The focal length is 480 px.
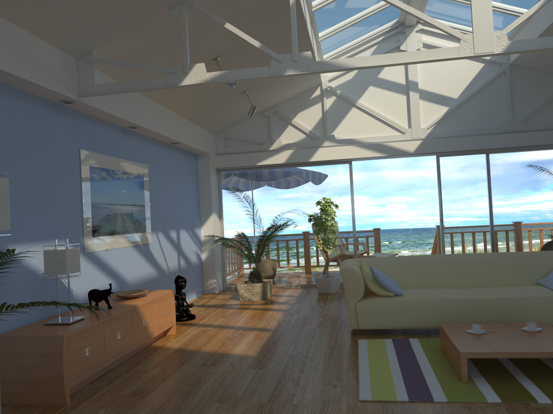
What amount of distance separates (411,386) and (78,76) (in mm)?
3489

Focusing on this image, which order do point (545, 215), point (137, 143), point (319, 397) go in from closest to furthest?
point (319, 397) → point (137, 143) → point (545, 215)

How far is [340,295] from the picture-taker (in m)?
6.69

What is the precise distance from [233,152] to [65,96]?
410cm

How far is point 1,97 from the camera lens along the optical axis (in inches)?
133

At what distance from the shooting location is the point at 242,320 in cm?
540

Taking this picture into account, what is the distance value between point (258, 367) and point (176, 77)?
2370 mm

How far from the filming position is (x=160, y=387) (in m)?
3.34

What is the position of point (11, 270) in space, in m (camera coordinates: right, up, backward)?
(-1.88, -0.45, -3.39)

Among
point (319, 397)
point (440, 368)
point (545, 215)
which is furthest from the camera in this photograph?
point (545, 215)

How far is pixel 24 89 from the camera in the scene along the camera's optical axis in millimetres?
3583

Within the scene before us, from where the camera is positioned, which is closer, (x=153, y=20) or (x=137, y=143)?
(x=153, y=20)

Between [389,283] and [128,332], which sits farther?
[389,283]

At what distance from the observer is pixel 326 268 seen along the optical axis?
763 centimetres

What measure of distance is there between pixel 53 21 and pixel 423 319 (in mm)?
3828

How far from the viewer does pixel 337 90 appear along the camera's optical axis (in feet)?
24.8

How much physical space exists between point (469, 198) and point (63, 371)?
6.09m

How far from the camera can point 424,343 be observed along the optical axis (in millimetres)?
4035

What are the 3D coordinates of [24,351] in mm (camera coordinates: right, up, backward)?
(-1639, -938, -3109)

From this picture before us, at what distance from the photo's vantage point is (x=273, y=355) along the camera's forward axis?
3.96 m

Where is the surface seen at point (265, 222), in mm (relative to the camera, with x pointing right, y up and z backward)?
(-172, -260, -7803)

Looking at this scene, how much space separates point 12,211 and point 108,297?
56.7 inches

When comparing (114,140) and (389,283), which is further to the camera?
(114,140)
